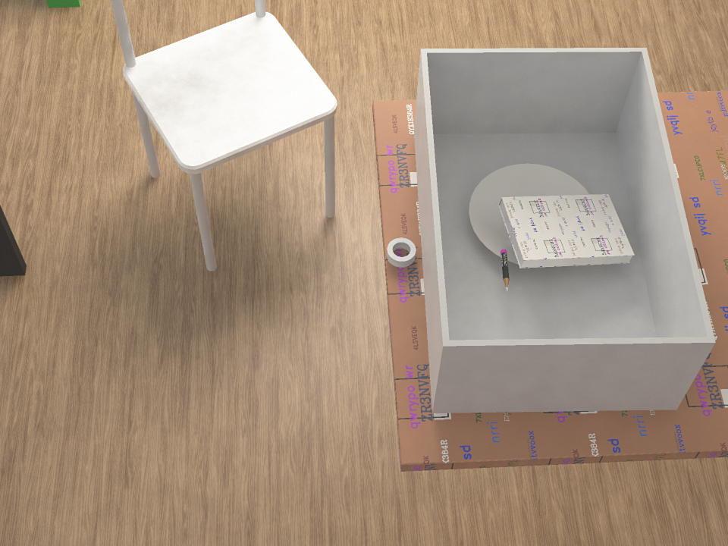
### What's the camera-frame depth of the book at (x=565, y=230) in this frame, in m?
Its depth is about 1.89 m.

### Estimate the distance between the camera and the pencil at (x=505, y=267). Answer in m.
Close to 1.87 m.

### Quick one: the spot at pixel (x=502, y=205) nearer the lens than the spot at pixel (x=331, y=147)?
yep

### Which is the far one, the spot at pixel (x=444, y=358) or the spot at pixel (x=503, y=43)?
The spot at pixel (x=503, y=43) is farther.

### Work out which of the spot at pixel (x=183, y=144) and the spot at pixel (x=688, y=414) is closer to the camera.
The closer one is the spot at pixel (x=688, y=414).

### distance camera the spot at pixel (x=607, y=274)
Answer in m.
The camera is 1.91 m from the spot at pixel (x=607, y=274).

